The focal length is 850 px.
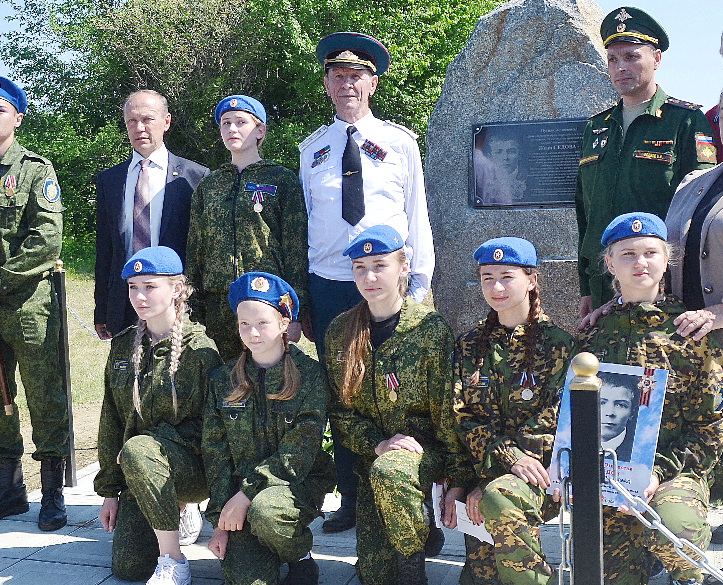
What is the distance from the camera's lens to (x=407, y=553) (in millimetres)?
3063

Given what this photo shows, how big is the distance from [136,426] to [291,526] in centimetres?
84

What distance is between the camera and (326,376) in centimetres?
345

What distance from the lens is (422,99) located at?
18308 millimetres

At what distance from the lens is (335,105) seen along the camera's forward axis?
4050 millimetres

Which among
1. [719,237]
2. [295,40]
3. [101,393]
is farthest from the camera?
[295,40]

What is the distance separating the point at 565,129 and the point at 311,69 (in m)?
13.4

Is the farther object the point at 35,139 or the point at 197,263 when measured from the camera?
the point at 35,139

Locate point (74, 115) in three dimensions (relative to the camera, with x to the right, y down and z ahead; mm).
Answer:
(-6573, -4057, 19445)

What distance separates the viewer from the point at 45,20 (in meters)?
20.4

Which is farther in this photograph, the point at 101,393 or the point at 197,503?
the point at 101,393

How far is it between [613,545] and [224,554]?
1446mm

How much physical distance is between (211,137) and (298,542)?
15470 mm

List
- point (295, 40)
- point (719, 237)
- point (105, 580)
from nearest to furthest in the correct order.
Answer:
point (719, 237)
point (105, 580)
point (295, 40)

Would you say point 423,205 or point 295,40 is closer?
point 423,205

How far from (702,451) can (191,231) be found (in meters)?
2.38

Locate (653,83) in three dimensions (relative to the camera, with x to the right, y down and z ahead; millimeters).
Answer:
(1262, -904, 3641)

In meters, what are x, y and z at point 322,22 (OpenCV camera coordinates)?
(-0.82, -5.61, 17.50)

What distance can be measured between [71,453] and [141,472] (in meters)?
1.55

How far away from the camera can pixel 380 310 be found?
11.0ft

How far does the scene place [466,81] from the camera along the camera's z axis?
462 centimetres

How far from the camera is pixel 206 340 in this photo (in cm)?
366

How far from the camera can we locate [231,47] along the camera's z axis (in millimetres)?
17333
